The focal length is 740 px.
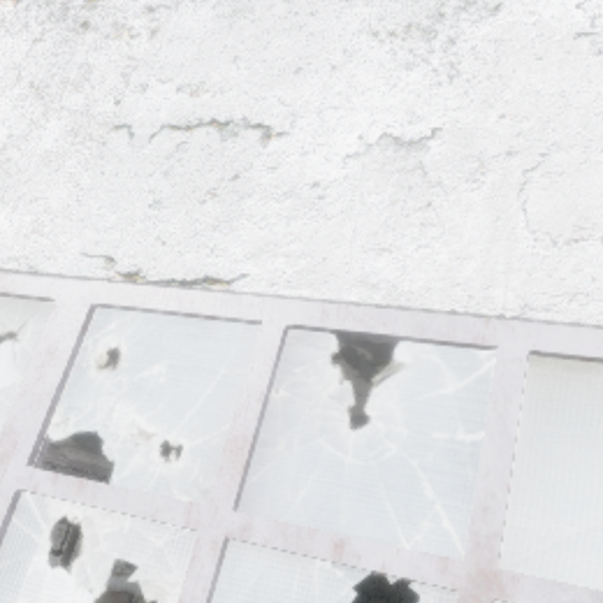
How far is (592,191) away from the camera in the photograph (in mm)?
3915

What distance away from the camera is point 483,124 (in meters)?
4.33

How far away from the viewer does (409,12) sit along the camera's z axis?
494 centimetres

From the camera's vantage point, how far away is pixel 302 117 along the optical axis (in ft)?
15.6

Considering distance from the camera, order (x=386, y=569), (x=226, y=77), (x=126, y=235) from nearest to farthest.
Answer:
(x=386, y=569)
(x=126, y=235)
(x=226, y=77)

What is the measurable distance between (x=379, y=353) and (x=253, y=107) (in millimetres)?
4989

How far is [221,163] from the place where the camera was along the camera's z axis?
4.77 m

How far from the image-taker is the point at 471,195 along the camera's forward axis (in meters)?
4.11

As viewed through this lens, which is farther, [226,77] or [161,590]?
[161,590]

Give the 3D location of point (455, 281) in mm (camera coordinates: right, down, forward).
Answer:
(805, -102, 3890)

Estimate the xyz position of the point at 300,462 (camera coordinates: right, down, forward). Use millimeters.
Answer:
(-29, 3475, 15912)

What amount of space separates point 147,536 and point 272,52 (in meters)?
20.9

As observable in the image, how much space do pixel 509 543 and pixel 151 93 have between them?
16.0 m

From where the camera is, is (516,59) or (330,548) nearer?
(330,548)

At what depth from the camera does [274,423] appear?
534 inches

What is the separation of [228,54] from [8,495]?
3243mm

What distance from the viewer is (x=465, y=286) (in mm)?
3863

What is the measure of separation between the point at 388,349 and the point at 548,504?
6.71 meters

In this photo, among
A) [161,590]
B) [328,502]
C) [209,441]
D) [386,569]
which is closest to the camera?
[386,569]

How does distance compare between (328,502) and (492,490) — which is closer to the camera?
(492,490)

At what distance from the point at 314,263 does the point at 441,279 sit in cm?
73

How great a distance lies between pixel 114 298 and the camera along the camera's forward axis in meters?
4.54

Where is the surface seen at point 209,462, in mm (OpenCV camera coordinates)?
(-2294, 4032, 18441)
